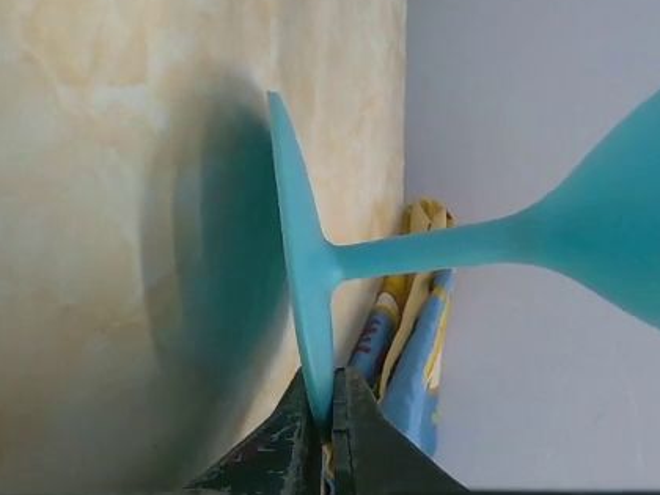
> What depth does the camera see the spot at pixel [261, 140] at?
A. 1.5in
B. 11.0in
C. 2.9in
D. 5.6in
D.
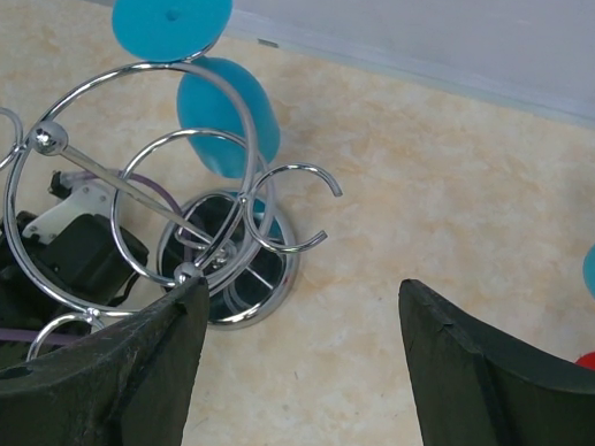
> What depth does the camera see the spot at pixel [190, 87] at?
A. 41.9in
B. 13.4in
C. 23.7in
B.
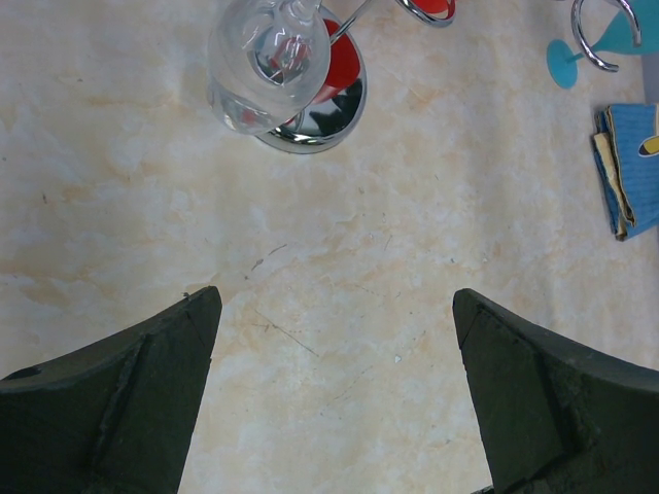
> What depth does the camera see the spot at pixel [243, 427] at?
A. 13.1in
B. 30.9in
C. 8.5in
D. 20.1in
A.
